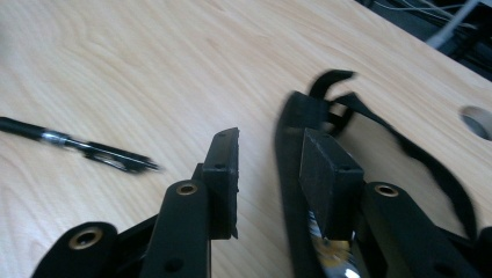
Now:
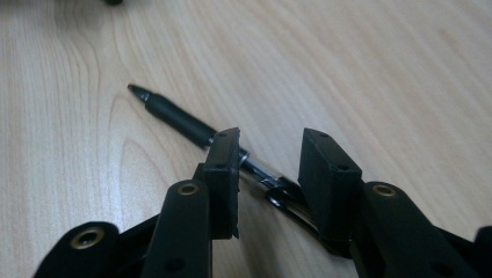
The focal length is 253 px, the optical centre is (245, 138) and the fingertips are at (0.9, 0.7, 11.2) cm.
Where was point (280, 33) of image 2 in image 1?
[96, 62]
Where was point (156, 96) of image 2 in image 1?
[2, 118]
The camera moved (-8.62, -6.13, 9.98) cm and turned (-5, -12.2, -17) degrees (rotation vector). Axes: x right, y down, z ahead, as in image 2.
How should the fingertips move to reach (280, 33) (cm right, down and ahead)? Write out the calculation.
Match in image 1: (96, 62)
Lens distortion: small
Without the rotation = (96, 62) rotated by (5, 12.2, 17) degrees = (186, 14)
Disparity in x = 186 − 280 = -94 px
Pixels from centre = 186 − 245 = -59 px
Depth = (focal length × move right − pixels from centre × move ahead) / disparity = (253 × (-8.62) − (-59) × 9.98) / (-94) = (-2180.86 − (-588.82)) / (-94) = -1592.04 / (-94) = 16.9 cm
Right of the camera = (x − centre x) × depth / focal length = (280 − 245) × 16.9 / 253 = 2.3 cm
Down from the camera = (y − centre y) × depth / focal length = (33 − 138) × 16.9 / 253 = -7.0 cm
Offset = (right, down, depth) − fingertips = (2.3, -7.0, 16.9) − (0.9, 0.7, 11.2) = (1.4, -7.7, 5.7) cm
If I closed now, would that point be between the fingertips? no
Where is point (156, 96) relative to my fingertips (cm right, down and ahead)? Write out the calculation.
Match in image 1: (2, 118)
Lens distortion: small
Without the rotation = (2, 118) rotated by (5, 12.2, 17) degrees = (101, 47)
Disparity in x = 101 − 156 = -55 px
Pixels from centre = 101 − 245 = -144 px
Depth = (focal length × move right − pixels from centre × move ahead) / disparity = (253 × (-8.62) − (-144) × 9.98) / (-55) = (-2180.86 − (-1437.12)) / (-55) = -743.74 / (-55) = 13.5 cm
Right of the camera = (x − centre x) × depth / focal length = (156 − 245) × 13.5 / 253 = -4.7 cm
Down from the camera = (y − centre y) × depth / focal length = (96 − 138) × 13.5 / 253 = -2.2 cm
Offset = (right, down, depth) − fingertips = (-4.7, -2.2, 13.5) − (0.9, 0.7, 11.2) = (-5.6, -2.9, 2.3) cm
If I closed now, would that point be between the fingertips? no
